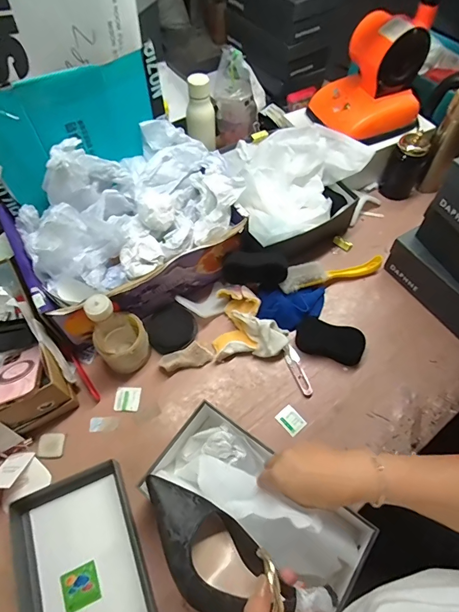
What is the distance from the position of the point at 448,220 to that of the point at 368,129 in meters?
0.364

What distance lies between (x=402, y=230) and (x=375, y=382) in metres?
0.392

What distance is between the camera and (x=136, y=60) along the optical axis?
0.655m

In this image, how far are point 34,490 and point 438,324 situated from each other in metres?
0.768

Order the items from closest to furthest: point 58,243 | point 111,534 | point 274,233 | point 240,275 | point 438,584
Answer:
point 438,584
point 111,534
point 58,243
point 274,233
point 240,275

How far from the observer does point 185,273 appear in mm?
723

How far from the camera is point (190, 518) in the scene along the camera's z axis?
0.390 meters

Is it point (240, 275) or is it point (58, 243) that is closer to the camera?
point (58, 243)

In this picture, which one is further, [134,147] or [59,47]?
[134,147]

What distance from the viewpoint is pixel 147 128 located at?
0.743 metres

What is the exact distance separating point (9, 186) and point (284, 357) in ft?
2.006

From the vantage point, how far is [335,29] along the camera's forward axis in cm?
99.6

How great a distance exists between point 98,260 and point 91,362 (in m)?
0.201

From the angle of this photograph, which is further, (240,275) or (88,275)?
(240,275)

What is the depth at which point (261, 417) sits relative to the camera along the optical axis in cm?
66.7

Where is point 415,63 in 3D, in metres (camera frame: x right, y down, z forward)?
(0.400, -0.521, 0.813)

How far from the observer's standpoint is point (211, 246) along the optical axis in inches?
27.41

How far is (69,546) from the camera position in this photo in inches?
22.34

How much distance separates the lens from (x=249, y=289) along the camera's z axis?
0.760m

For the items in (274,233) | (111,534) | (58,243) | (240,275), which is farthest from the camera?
(240,275)

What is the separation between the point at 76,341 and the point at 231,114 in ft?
2.063

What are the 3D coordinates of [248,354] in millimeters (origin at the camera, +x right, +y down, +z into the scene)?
(35, 92, 720)

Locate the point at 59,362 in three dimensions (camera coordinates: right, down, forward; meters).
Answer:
(-0.290, 0.097, 0.646)
